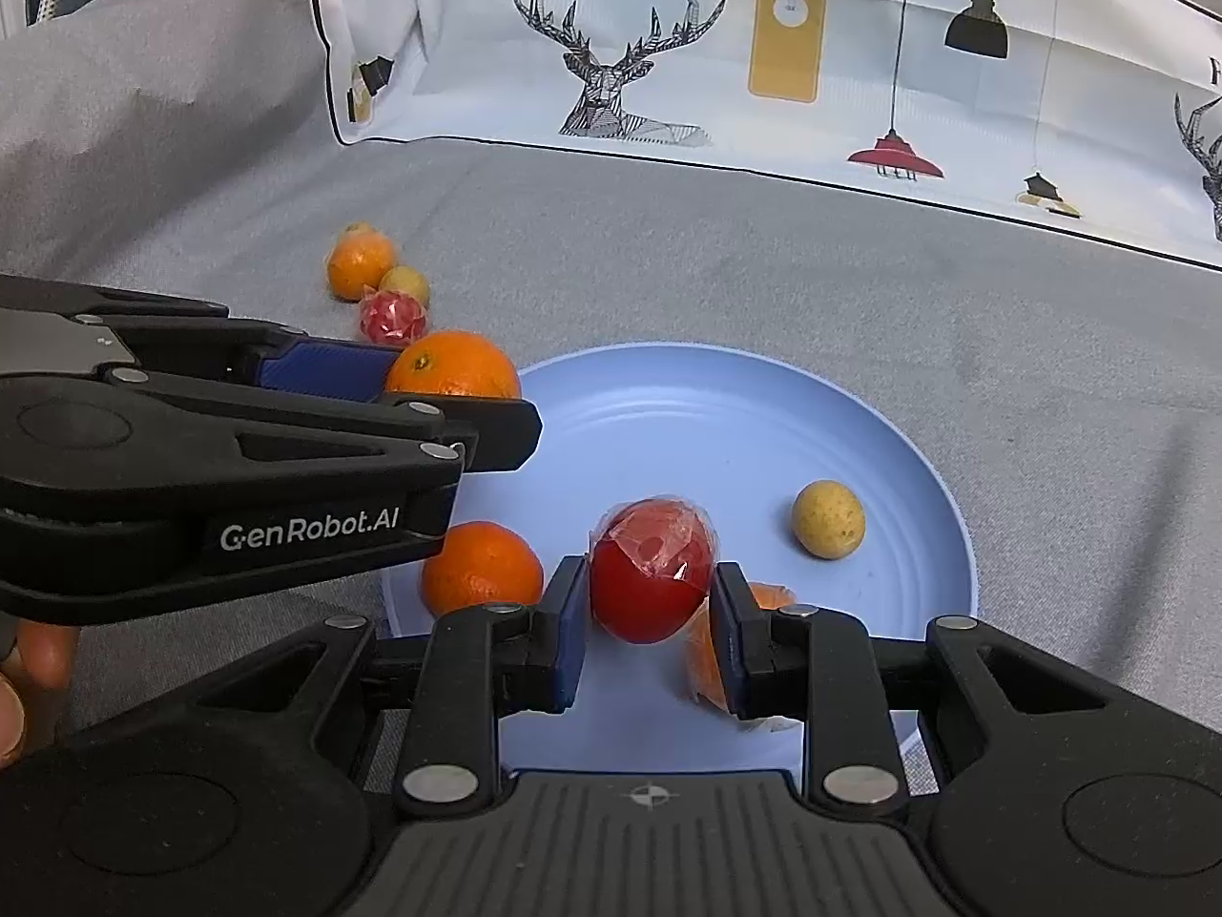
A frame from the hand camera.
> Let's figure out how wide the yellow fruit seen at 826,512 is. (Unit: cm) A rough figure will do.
3 centimeters.
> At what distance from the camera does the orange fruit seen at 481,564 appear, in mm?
211 millimeters.
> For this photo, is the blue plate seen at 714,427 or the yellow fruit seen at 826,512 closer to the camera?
The yellow fruit.
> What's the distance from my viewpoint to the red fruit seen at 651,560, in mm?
138 millimeters.
